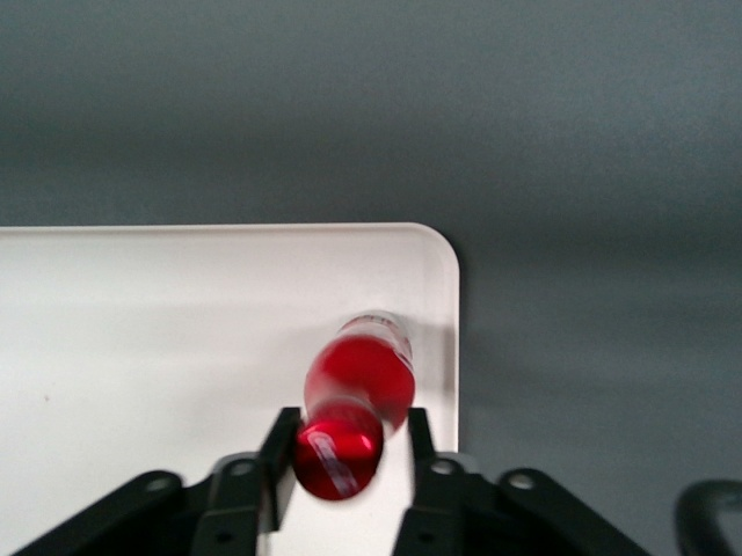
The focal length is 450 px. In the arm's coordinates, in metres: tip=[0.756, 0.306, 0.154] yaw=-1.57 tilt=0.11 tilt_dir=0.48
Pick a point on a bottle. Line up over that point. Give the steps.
Bottle: at (359, 378)
Spot straight below the gripper: (348, 431)
Offset right in the image ≈ 0.002 m
Offset up in the image ≈ 0.011 m
Image right, in the arm's axes = (cos(yaw), sin(yaw)) = (cos(-1.57), sin(-1.57)) = (0.001, -1.000)
Image up, in the arm's axes = (-sin(yaw), cos(yaw)) = (1.000, 0.001)
Move = offset right * image right + offset up * image up = 0.002 * (0.001, -1.000) + 0.011 * (1.000, 0.001) = (0.011, -0.002) m
Target = tip + move = (0.756, 0.306) + (0.011, -0.002) = (0.767, 0.304) m
Distance to move = sqrt(0.011^2 + (-0.002)^2) = 0.011 m
Lined up before the move (within 0.02 m)? 0.011 < 0.02, so yes
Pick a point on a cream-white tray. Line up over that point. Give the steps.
Cream-white tray: at (174, 323)
Spot straight below the gripper: (348, 431)
Offset right in the image ≈ -0.148 m
Offset up in the image ≈ 0.018 m
Image right, in the arm's axes = (cos(yaw), sin(yaw)) = (cos(-1.57), sin(-1.57)) = (0.001, -1.000)
Image up, in the arm's axes = (-sin(yaw), cos(yaw)) = (1.000, 0.001)
Move = offset right * image right + offset up * image up = -0.148 * (0.001, -1.000) + 0.018 * (1.000, 0.001) = (0.018, 0.148) m
Target = tip + move = (0.756, 0.306) + (0.018, 0.148) = (0.774, 0.454) m
Distance to move = sqrt(0.018^2 + 0.148^2) = 0.149 m
Lined up before the move (within 0.02 m)? 0.149 >= 0.02, so no
